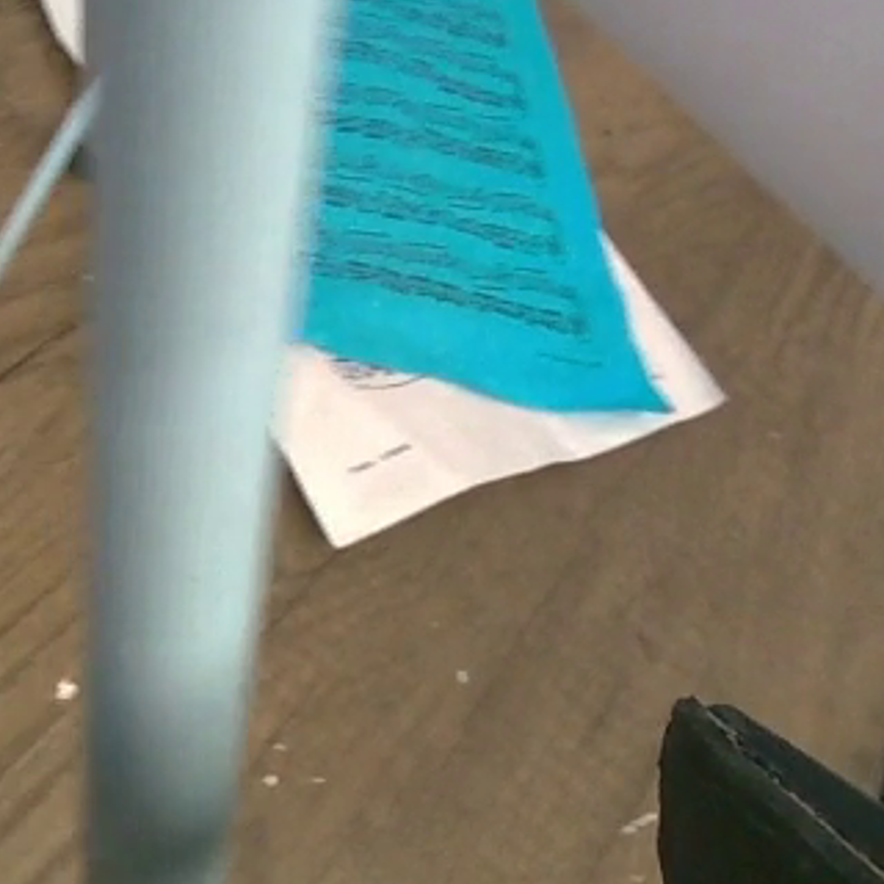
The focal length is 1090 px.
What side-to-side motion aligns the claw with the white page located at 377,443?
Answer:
From here, 2.3 centimeters right.
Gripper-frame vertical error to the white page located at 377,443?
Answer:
You'd move 9.4 centimeters down.
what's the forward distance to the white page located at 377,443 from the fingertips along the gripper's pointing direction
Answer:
That'd be 23.9 centimeters.
